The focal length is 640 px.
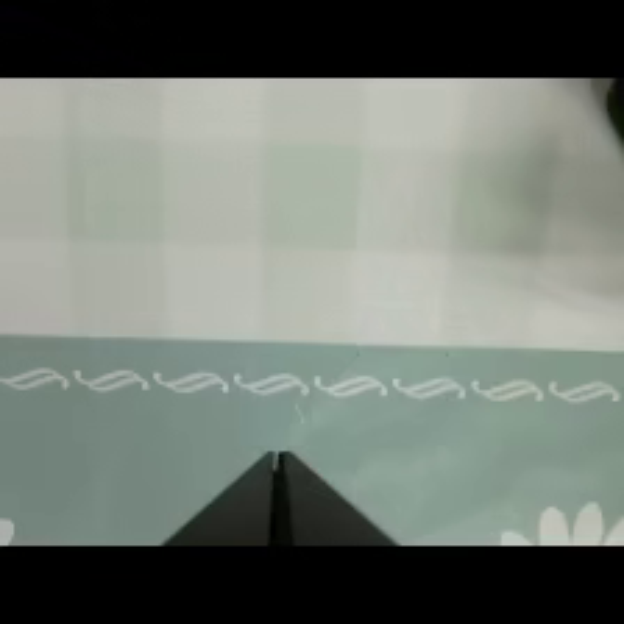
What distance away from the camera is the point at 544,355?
0.297 meters

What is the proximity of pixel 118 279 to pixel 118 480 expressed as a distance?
9.8cm

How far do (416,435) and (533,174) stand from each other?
0.420 ft

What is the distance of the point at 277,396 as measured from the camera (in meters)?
0.298

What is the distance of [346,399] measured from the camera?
0.981ft

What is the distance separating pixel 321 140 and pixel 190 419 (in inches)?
5.42

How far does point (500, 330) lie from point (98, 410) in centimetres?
18.9

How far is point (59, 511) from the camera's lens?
311mm

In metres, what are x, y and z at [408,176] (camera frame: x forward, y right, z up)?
(0.272, 0.058, 0.072)

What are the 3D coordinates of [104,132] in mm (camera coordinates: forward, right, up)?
(259, -67, 87)

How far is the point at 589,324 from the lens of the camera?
0.963 feet

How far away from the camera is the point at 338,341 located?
292 millimetres

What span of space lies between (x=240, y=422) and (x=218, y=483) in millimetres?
34

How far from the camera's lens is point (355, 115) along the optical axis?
10.38 inches

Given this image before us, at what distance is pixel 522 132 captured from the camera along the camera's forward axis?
0.269m

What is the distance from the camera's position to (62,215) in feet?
0.880

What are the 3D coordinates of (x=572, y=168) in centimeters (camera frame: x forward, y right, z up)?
(27.4, 12.9, 7.6)

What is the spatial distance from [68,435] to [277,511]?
15.9 cm
